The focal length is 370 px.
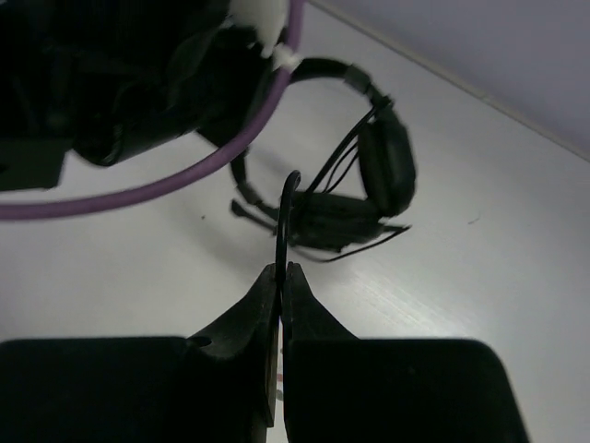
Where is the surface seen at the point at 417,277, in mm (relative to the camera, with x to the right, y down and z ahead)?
(161, 71, 485)

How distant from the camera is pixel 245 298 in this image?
4.10 inches

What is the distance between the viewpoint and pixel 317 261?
48.8cm

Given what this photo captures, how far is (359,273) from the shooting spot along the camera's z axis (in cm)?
48.5

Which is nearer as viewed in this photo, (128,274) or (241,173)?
(241,173)

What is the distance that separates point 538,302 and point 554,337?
0.05m

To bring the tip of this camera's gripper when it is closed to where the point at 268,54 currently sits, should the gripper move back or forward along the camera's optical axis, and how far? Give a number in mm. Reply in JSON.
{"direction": "forward", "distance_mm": 85}

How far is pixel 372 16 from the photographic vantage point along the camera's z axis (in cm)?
59.7

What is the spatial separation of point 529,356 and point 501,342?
1.47 inches

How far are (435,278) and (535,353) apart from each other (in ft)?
0.51

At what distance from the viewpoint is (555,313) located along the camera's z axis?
477 millimetres

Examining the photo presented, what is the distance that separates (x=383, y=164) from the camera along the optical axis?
0.32 m

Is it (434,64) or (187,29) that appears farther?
(434,64)

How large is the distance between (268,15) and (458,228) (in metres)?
0.40

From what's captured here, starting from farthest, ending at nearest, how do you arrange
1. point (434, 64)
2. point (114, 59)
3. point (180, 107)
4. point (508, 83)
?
point (434, 64)
point (508, 83)
point (180, 107)
point (114, 59)

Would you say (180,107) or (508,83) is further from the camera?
(508,83)

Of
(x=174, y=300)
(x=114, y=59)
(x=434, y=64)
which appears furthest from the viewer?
(x=434, y=64)

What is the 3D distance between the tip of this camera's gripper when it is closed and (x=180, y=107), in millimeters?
115

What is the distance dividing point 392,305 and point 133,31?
1.391 ft

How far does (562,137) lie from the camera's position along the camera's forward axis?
560 millimetres

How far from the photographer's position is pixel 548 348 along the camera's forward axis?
0.46 metres

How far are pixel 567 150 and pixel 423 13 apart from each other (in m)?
0.30

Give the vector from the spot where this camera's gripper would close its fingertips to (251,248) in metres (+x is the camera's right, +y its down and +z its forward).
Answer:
(-0.056, 0.014, 0.342)

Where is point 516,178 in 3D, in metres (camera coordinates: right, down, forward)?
(0.324, -0.067, 0.533)

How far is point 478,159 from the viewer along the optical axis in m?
0.54

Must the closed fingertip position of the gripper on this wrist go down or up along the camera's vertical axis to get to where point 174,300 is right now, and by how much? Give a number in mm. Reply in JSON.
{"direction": "down", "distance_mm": 79}

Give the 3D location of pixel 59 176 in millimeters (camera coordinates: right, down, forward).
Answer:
(-108, -22, 164)
